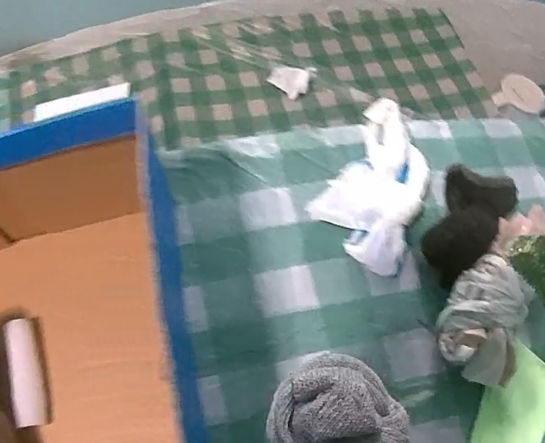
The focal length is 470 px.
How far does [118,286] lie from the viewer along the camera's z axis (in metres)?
0.293

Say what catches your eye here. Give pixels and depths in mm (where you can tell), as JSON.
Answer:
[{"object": "checked cloth", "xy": [277, 279], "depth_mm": 298}, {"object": "black sock", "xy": [471, 223], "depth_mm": 278}, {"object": "box", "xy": [165, 247]}, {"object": "white roll", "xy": [26, 370], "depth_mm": 256}, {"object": "rolled grey sock", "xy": [332, 439], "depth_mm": 100}]

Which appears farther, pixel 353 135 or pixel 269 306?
pixel 353 135

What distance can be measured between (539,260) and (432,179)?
0.703 ft

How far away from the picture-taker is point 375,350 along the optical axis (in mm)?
277

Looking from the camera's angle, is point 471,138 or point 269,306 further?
point 471,138

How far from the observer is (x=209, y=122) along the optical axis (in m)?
0.761

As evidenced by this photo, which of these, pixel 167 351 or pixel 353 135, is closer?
pixel 167 351

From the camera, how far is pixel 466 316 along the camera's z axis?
243mm

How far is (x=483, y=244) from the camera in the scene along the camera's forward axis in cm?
27.6

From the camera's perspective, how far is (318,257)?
30.5 centimetres

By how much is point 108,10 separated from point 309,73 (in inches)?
15.78

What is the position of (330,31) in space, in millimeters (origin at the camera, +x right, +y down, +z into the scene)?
(100, -375, 869)

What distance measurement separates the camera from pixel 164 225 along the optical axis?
237mm

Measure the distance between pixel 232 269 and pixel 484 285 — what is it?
0.155 meters

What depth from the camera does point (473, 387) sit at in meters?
0.265

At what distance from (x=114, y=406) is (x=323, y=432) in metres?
0.202

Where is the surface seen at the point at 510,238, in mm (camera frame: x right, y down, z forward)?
(148, 5, 271)
